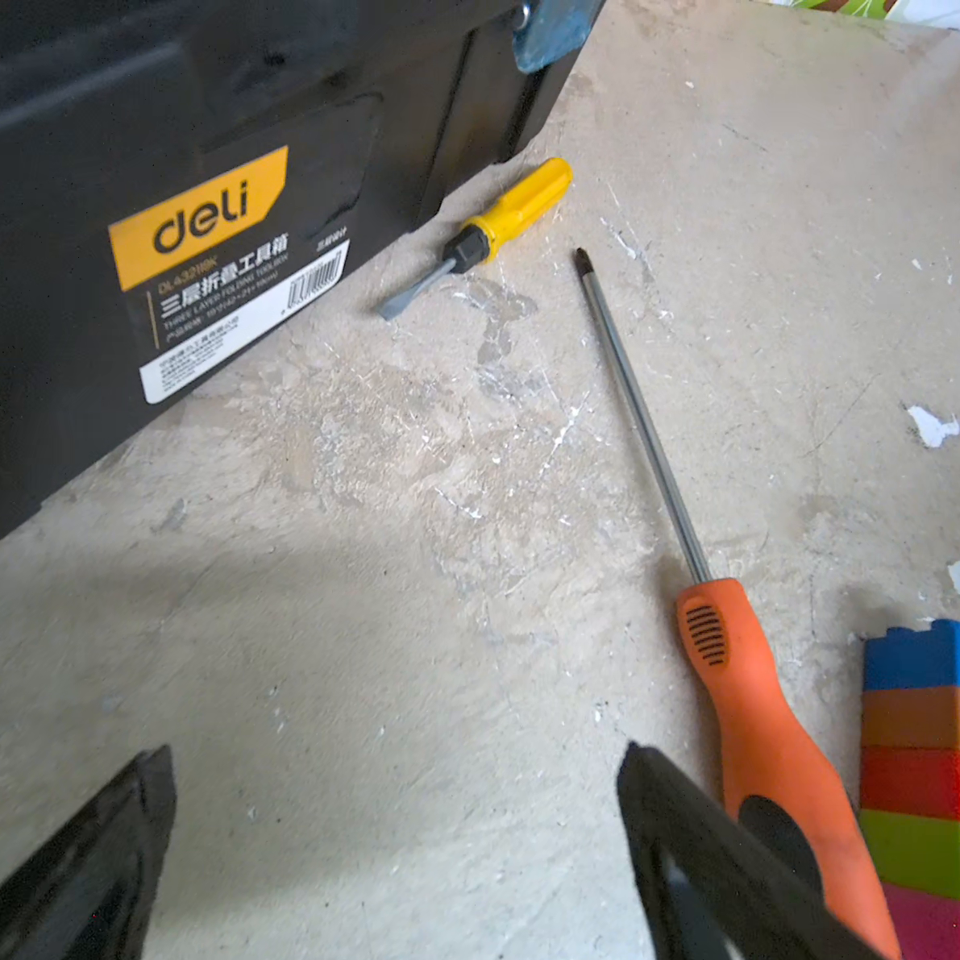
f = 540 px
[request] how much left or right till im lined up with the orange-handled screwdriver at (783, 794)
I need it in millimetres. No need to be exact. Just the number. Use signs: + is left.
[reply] -107
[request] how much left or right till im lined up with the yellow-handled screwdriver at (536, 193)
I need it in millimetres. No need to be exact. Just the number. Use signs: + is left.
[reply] -59
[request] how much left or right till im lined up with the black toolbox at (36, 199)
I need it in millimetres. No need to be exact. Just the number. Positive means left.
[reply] +58
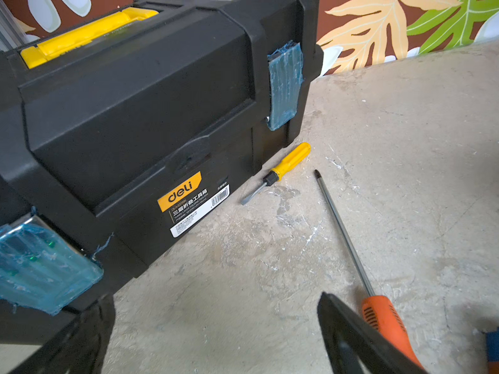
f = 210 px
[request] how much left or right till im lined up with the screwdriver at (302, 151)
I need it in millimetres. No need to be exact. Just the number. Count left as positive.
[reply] -114
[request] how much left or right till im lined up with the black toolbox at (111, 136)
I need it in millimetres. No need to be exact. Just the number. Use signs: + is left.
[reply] +69
